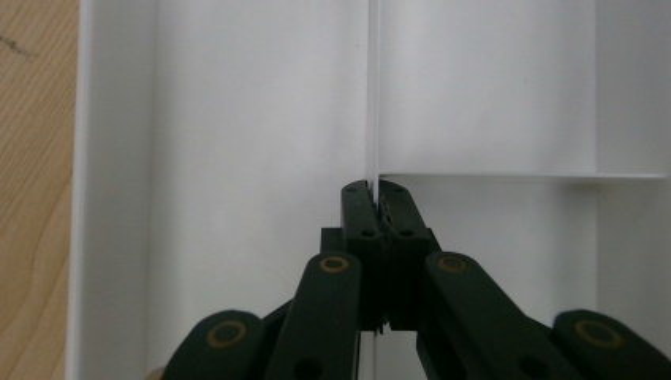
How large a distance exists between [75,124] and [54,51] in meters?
0.030

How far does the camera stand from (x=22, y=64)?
122mm

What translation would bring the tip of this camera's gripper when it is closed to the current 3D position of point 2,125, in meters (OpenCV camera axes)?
(-0.128, -0.030, 0.008)

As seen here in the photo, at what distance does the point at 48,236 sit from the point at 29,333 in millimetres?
35

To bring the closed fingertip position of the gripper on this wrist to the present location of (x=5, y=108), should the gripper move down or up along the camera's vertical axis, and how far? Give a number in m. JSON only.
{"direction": "up", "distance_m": 0.037}

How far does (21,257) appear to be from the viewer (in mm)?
120

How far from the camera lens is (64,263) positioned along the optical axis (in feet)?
0.392

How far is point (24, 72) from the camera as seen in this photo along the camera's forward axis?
12.2 centimetres

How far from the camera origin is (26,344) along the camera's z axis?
120 mm

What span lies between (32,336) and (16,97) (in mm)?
85

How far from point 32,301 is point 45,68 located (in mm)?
83

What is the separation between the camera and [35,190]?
0.121 metres

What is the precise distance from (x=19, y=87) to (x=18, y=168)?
0.095ft

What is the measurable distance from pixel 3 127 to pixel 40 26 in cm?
3.8

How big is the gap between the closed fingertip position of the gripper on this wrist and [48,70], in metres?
0.123

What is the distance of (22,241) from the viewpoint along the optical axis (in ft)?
0.395

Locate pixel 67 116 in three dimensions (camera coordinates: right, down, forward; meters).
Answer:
(-0.093, -0.026, 0.118)

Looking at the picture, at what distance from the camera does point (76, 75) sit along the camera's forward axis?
4.42 inches

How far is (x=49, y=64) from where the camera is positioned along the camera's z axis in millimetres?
121

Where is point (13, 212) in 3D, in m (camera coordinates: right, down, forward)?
(-0.114, 0.008, 0.121)

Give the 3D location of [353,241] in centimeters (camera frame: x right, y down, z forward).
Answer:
(0.4, 1.2, 8.2)
